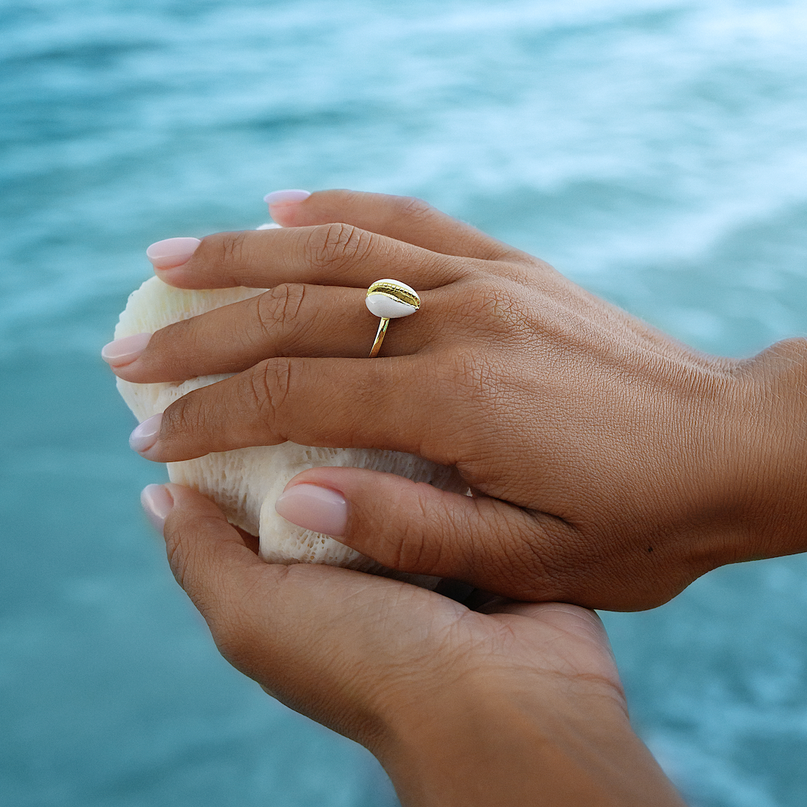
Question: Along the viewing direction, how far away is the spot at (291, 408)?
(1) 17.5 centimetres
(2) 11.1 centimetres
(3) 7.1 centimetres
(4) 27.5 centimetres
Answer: (4) 27.5 centimetres

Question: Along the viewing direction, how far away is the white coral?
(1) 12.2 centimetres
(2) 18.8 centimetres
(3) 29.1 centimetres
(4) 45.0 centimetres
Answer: (3) 29.1 centimetres

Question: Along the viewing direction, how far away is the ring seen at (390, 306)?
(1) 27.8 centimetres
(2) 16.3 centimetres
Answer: (1) 27.8 centimetres

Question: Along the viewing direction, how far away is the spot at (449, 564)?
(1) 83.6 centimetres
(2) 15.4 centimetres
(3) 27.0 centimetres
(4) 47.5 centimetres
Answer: (3) 27.0 centimetres

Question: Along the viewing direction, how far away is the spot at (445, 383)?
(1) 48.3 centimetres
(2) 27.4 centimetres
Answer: (2) 27.4 centimetres

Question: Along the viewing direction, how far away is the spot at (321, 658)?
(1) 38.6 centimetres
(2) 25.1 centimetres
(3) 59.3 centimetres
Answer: (2) 25.1 centimetres

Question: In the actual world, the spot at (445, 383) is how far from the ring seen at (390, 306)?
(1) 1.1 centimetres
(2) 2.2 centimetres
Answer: (2) 2.2 centimetres

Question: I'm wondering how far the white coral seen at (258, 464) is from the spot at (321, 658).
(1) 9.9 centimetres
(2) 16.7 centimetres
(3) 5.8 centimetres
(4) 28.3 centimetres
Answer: (3) 5.8 centimetres

